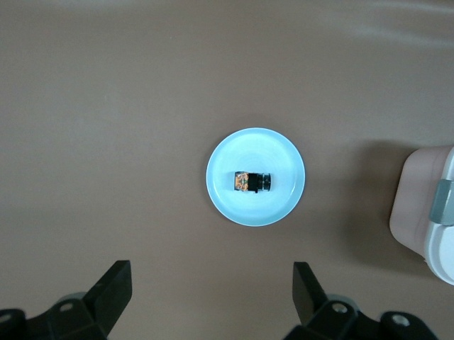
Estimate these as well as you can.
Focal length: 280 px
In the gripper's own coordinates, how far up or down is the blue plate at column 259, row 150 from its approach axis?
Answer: Up by 0.073 m
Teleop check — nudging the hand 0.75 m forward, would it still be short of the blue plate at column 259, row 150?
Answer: No
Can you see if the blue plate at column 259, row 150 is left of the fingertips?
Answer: No
